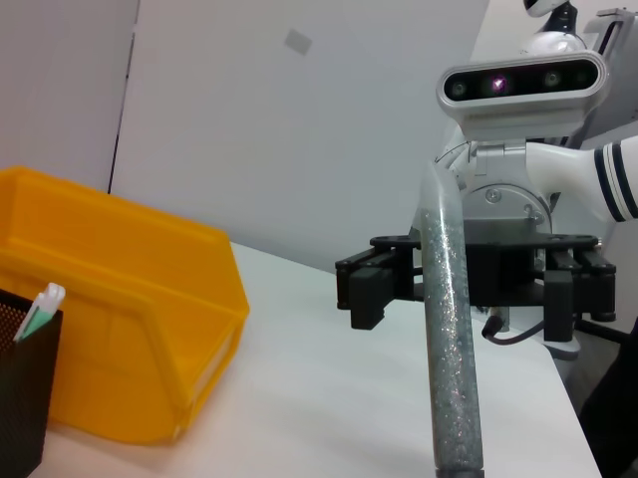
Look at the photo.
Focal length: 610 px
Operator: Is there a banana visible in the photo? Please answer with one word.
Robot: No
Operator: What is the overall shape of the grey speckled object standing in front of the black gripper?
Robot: It is long, straight and narrow, like a rod or tube.
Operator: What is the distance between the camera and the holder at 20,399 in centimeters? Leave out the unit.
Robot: 32.3
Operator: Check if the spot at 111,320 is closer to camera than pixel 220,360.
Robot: yep
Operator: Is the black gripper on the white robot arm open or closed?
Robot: It is open.
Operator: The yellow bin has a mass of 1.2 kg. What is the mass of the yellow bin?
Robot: The yellow bin has a mass of 1.2 kg.
